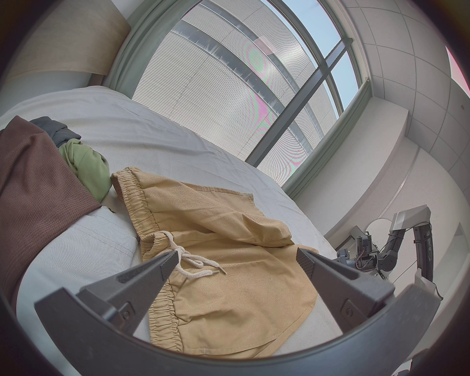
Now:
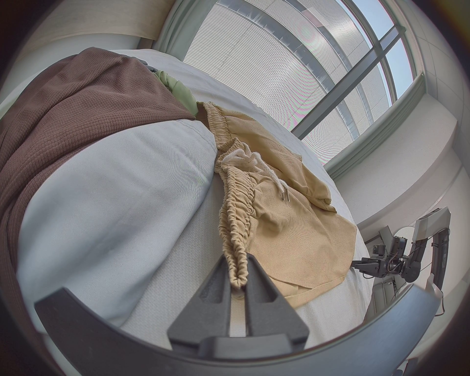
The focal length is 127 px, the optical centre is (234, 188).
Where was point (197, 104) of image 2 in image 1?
[112, 179]
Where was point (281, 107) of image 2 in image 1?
[234, 137]
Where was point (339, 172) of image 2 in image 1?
[298, 189]
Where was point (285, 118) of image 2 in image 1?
[239, 147]
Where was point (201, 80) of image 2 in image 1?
[141, 123]
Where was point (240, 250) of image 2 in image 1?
moved
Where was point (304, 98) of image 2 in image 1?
[255, 124]
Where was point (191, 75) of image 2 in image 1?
[131, 118]
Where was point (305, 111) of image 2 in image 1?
[258, 137]
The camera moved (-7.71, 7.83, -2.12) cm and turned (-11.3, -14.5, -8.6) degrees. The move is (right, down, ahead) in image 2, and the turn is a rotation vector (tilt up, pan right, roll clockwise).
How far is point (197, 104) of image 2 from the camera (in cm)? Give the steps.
In image 1: (112, 179)
Lens distortion: too large to triangulate
Estimated depth ≈ 19.6 cm
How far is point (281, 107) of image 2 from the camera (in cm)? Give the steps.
In image 1: (234, 137)
Lens distortion: too large to triangulate
Estimated depth ≈ 110.6 cm
